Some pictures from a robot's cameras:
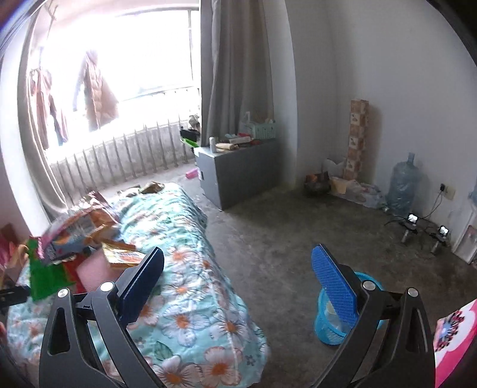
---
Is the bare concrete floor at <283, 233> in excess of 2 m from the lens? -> no
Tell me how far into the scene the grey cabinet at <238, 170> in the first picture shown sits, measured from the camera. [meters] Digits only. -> 1.30
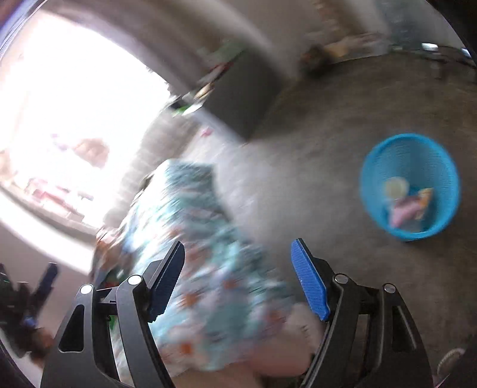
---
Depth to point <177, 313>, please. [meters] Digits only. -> 0.18
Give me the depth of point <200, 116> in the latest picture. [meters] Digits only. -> 1.13
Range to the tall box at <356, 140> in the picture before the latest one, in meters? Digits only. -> 1.21
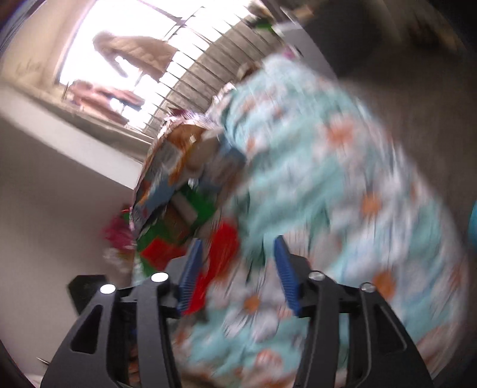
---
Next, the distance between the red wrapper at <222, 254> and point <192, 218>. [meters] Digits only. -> 0.07
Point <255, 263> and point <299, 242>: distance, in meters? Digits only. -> 0.05
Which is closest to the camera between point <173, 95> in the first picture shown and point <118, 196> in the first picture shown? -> point <118, 196> in the first picture shown
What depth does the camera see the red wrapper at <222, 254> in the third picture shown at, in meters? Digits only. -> 0.19
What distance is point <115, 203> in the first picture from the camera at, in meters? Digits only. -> 0.49
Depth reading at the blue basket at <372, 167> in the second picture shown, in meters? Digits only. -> 0.37
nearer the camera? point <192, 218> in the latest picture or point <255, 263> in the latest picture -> point <255, 263> in the latest picture
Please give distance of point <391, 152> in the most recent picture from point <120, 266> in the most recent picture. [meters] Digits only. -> 1.33
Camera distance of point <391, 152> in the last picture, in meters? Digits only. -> 0.11
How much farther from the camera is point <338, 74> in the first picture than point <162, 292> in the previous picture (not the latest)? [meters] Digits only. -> 1.18
